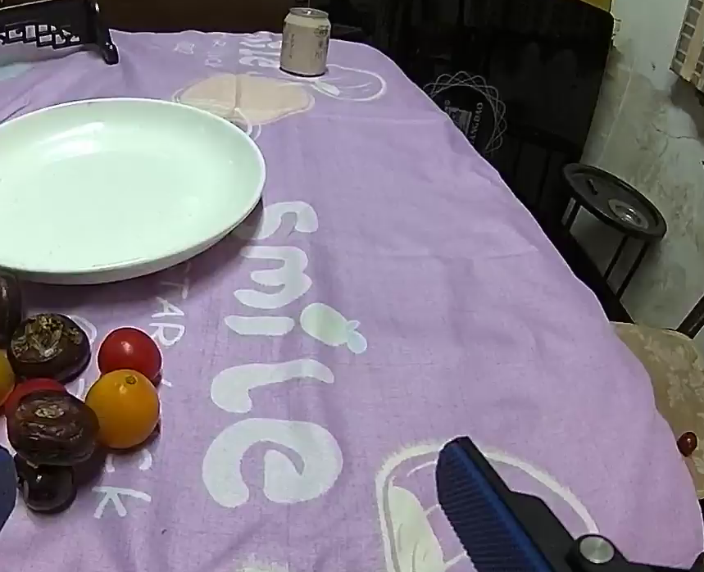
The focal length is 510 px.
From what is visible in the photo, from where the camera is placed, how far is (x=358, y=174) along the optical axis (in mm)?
450

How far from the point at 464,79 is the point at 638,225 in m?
0.65

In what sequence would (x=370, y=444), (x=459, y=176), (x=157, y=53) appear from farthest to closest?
(x=157, y=53) → (x=459, y=176) → (x=370, y=444)

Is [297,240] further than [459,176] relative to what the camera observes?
No

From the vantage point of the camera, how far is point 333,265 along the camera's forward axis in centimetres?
34.6

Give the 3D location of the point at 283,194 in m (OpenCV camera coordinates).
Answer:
(-0.054, -0.074, 0.402)

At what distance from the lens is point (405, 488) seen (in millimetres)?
229

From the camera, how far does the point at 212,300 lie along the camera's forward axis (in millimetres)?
301

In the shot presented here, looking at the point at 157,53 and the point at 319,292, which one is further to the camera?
the point at 157,53

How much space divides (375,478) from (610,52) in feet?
5.77

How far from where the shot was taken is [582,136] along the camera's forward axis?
1545mm

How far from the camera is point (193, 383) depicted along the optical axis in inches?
9.93

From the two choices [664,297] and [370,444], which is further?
[664,297]

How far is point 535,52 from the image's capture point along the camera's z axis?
4.452 feet

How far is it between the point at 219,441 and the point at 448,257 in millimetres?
225

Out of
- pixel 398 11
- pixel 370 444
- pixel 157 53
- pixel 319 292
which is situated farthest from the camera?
pixel 398 11

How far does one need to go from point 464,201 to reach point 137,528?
1.229 feet

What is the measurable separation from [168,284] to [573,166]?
4.796ft

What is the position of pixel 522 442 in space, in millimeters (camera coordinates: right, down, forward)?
(99, 85, 263)

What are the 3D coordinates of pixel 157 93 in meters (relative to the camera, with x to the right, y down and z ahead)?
(-0.220, -0.233, 0.535)

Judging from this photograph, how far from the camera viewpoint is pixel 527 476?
9.71 inches

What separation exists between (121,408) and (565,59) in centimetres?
161.9

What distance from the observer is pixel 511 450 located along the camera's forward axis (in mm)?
258
